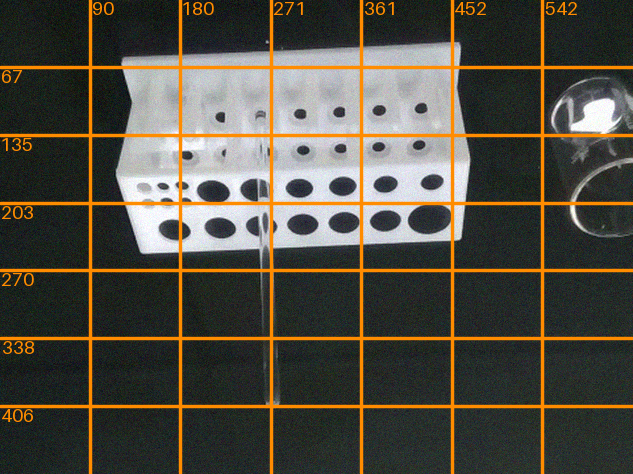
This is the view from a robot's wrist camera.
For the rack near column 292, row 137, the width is thirteen centimetres.
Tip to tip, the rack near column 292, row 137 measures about twenty-three centimetres.
